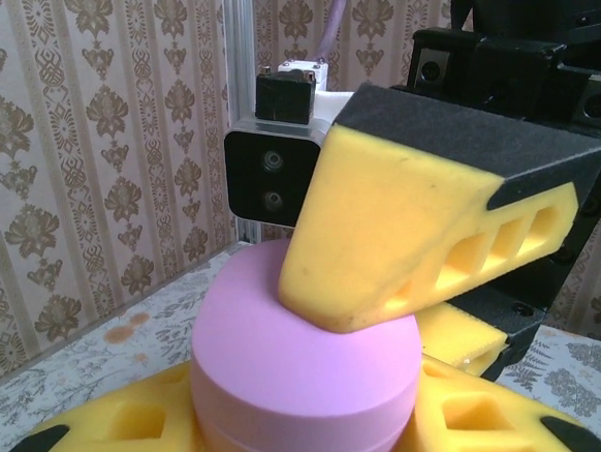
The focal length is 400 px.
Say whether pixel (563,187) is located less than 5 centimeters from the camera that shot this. nope
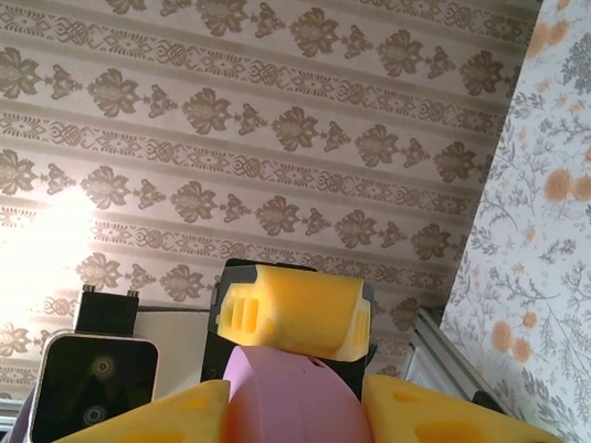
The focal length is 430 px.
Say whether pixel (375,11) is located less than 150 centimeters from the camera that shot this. yep
